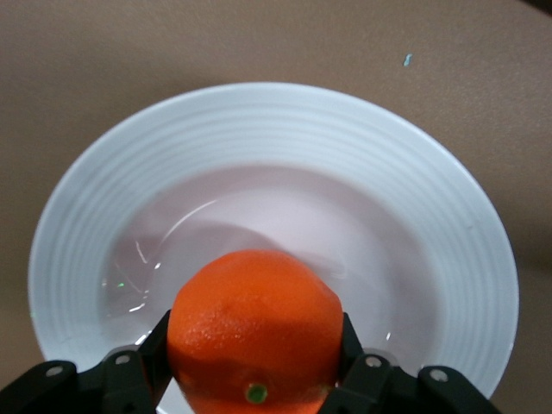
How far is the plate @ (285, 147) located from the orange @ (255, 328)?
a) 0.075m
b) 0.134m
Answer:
a) 0.075m
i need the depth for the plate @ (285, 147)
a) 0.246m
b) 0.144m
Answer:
b) 0.144m
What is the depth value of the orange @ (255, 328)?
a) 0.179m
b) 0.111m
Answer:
b) 0.111m
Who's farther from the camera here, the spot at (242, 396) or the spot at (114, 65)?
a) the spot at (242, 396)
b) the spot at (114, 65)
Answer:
b) the spot at (114, 65)
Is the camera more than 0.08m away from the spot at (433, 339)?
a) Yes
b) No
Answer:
a) Yes
